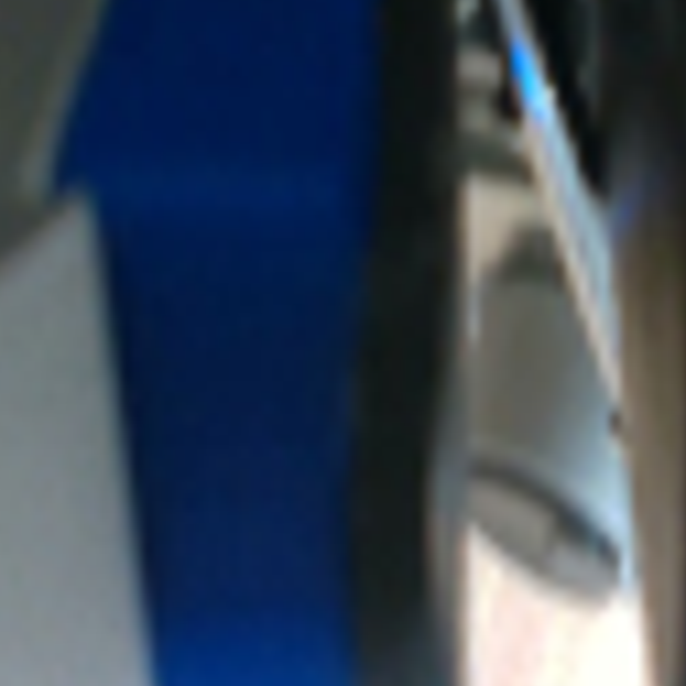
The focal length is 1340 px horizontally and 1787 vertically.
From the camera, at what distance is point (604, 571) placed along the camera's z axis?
0.178 m

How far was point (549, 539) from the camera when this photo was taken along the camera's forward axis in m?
0.180

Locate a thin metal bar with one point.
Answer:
(506, 27)

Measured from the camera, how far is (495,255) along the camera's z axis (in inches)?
7.19

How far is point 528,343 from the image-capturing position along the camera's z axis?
0.180 m

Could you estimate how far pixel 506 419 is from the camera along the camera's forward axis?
0.581 feet
